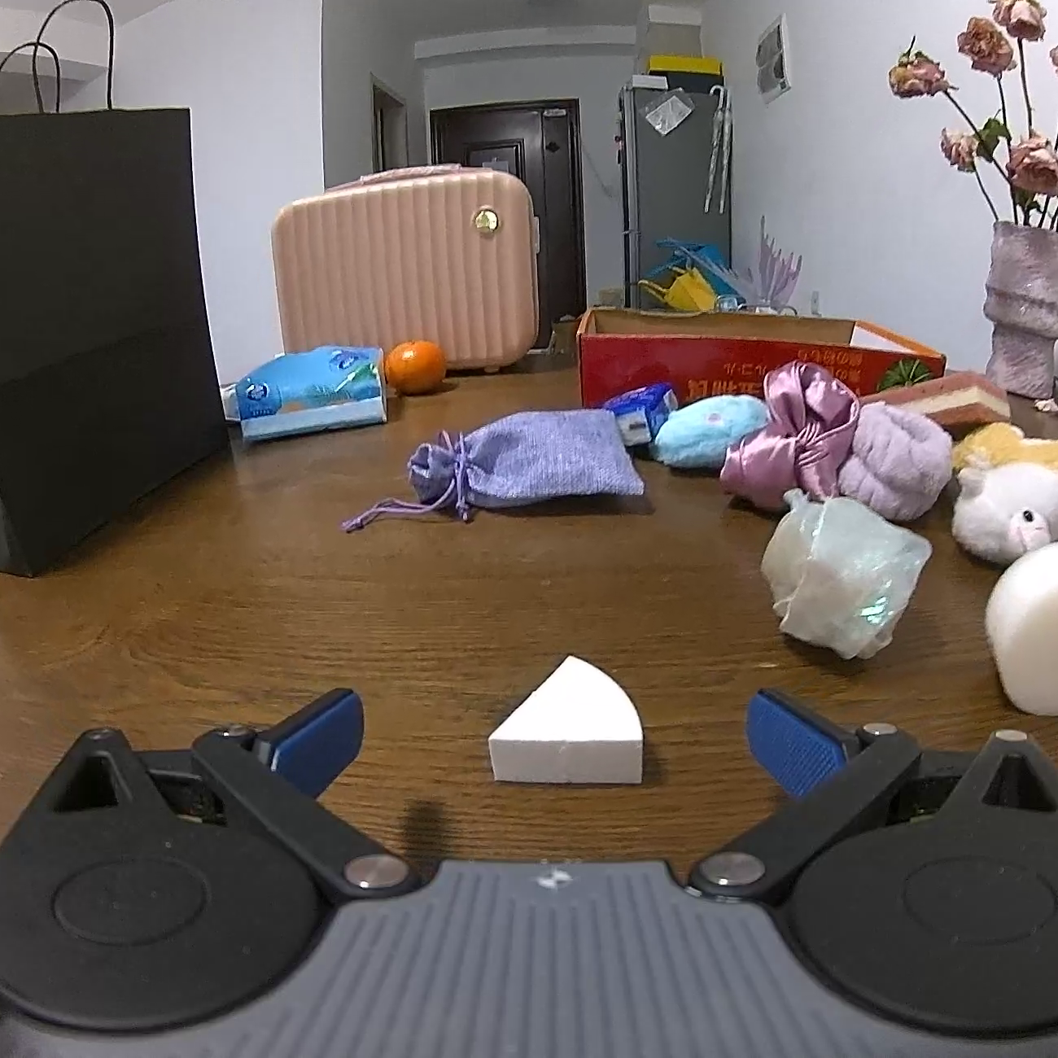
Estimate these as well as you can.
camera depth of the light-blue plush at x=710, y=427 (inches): 14.4
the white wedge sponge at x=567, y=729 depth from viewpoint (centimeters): 16.5
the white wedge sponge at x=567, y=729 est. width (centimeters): 3.8
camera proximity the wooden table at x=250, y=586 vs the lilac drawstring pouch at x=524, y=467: wooden table
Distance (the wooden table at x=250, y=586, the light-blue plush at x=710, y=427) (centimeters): 28.0
